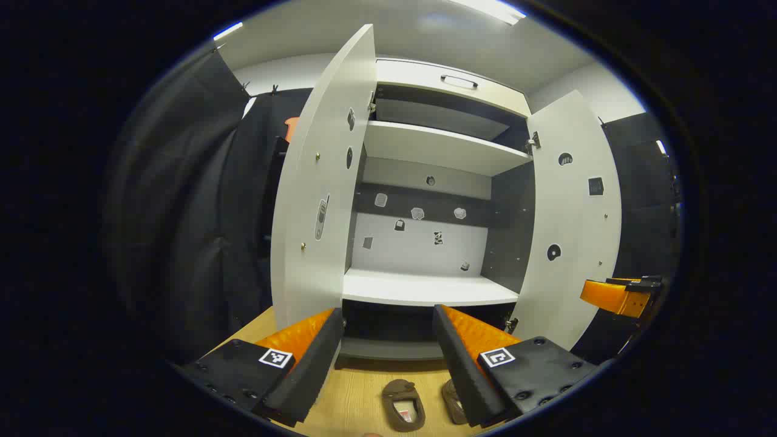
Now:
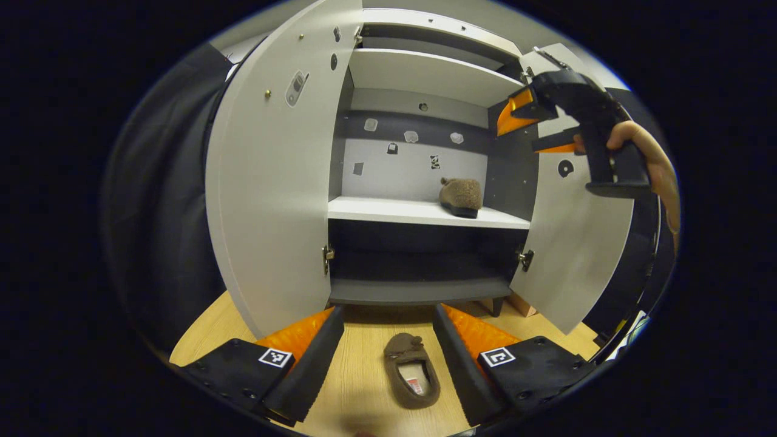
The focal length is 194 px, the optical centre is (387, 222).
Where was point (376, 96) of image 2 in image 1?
[387, 169]
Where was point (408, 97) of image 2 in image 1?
[416, 169]
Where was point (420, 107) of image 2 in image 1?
[428, 180]
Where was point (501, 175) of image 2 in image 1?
[498, 248]
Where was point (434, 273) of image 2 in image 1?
[431, 337]
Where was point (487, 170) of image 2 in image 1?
[487, 243]
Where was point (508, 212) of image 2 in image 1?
[501, 283]
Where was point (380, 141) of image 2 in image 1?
[389, 217]
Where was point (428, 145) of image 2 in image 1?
[433, 221]
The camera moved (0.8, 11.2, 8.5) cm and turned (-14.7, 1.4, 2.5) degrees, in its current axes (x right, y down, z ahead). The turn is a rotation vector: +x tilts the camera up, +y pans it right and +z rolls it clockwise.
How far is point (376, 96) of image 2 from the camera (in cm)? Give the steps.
In image 1: (387, 169)
Lens distortion: too large to triangulate
Depth by eye ≈ 58.7 cm
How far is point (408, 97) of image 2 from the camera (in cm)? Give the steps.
In image 1: (416, 169)
Lens distortion: too large to triangulate
Depth by eye ≈ 59.4 cm
